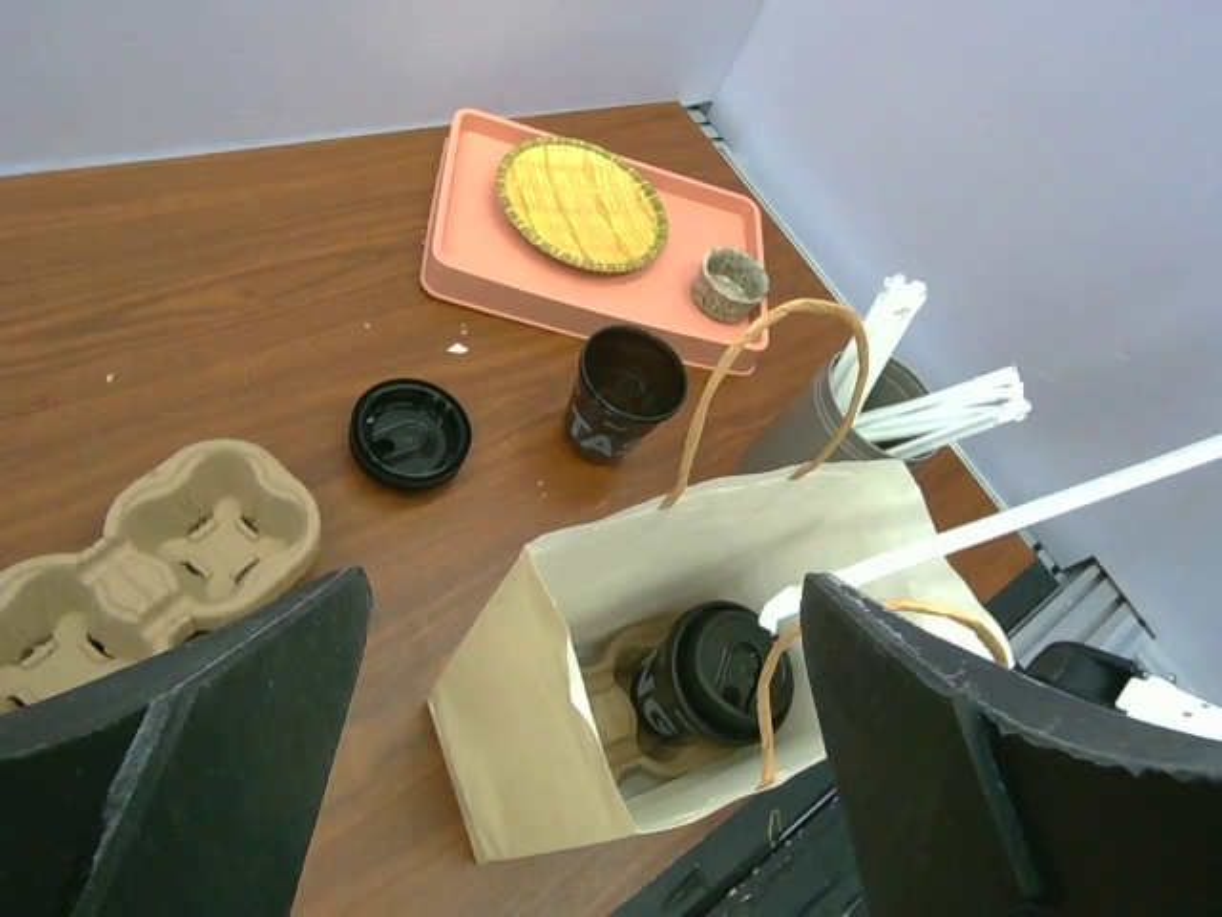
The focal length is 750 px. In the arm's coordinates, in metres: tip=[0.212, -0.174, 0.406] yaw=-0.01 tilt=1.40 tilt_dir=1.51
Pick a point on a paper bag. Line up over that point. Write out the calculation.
Paper bag: at (736, 539)
Where the gripper would land: (402, 815)
Error right in the picture ~ 0.147 m
Error up in the picture ~ 0.126 m
Picture right, in the arm's axes = (cos(yaw), sin(yaw)) = (cos(-0.01), sin(-0.01)) = (1.000, -0.010)
Picture up, in the arm's axes = (-sin(yaw), cos(yaw)) = (0.010, 1.000)
Move = error right * picture right + error up * picture up = 0.147 * (1.000, -0.010) + 0.126 * (0.010, 1.000) = (0.148, 0.125) m
Target = tip + move = (0.212, -0.174) + (0.148, 0.125) = (0.360, -0.049) m
Distance to move = sqrt(0.148**2 + 0.125**2) = 0.194 m
Already lined up (within 0.02 m)? 0.194 >= 0.02, so no
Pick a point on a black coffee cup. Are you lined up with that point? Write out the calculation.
Black coffee cup: at (694, 686)
Where the gripper would land: (402, 815)
Error right in the picture ~ 0.148 m
Error up in the picture ~ 0.062 m
Picture right, in the arm's axes = (cos(yaw), sin(yaw)) = (cos(-0.01), sin(-0.01)) = (1.000, -0.010)
Picture up, in the arm's axes = (-sin(yaw), cos(yaw)) = (0.010, 1.000)
Move = error right * picture right + error up * picture up = 0.148 * (1.000, -0.010) + 0.062 * (0.010, 1.000) = (0.149, 0.061) m
Target = tip + move = (0.212, -0.174) + (0.149, 0.061) = (0.361, -0.113) m
Distance to move = sqrt(0.149**2 + 0.061**2) = 0.161 m
Lined up (within 0.02 m)? 0.161 >= 0.02, so no
